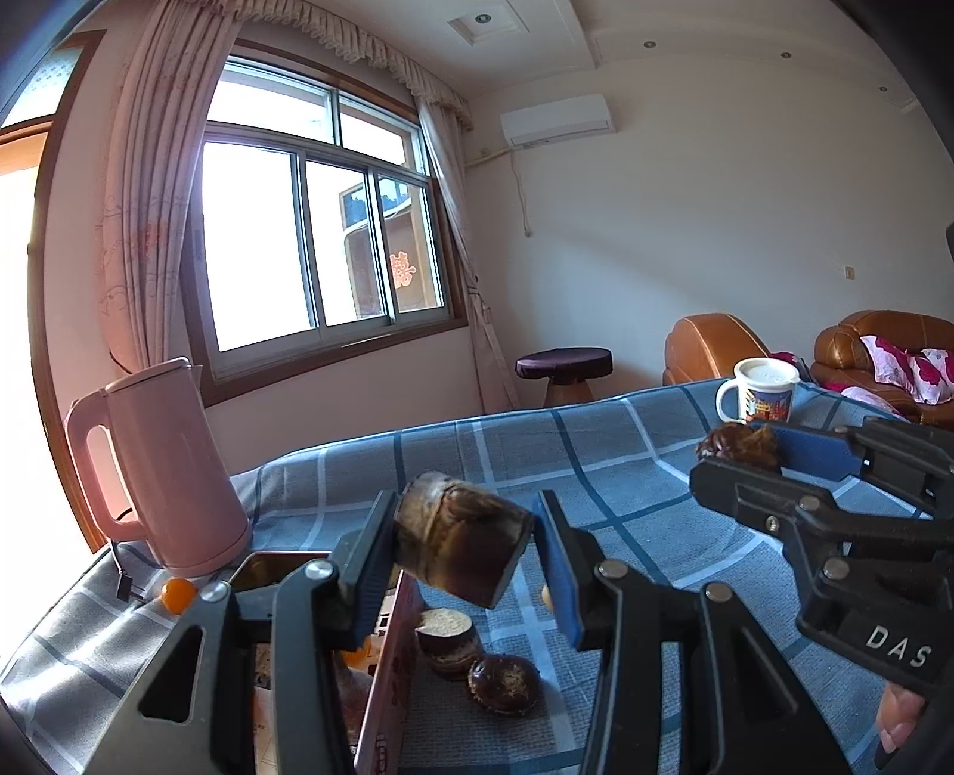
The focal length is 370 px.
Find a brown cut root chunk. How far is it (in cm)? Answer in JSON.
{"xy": [462, 546], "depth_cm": 9.4}
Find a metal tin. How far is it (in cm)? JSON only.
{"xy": [382, 656], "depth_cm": 15.8}
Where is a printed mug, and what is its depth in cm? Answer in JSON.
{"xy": [760, 391], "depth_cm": 34.3}
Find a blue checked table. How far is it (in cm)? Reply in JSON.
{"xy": [597, 459], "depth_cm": 42.0}
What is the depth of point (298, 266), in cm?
136.0
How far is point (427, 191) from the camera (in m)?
2.122
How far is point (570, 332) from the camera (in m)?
2.501
